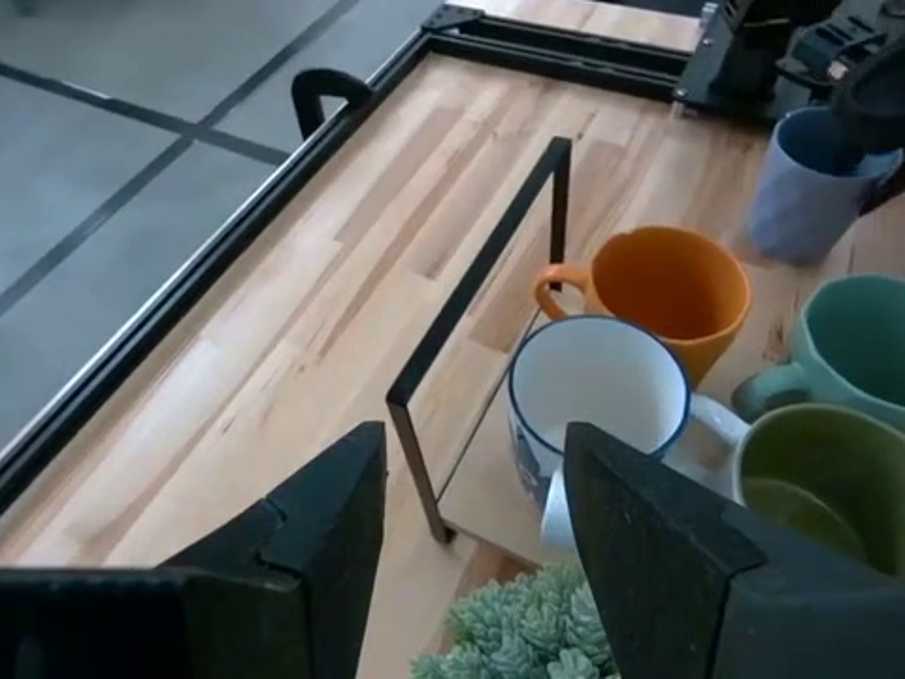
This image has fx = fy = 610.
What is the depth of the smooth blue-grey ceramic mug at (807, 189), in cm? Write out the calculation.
Physical size: about 8.0 cm
Edges: (764, 163), (856, 218)
Size in pixels = sqrt((856 - 764)^2 + (218 - 163)^2) = 107 px
Distance = focal length * physical size / size in pixels = 610 * 8.0 / 107 = 45.6 cm
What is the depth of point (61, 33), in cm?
278.3
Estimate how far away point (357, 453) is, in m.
0.09
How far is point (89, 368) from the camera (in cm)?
49.8
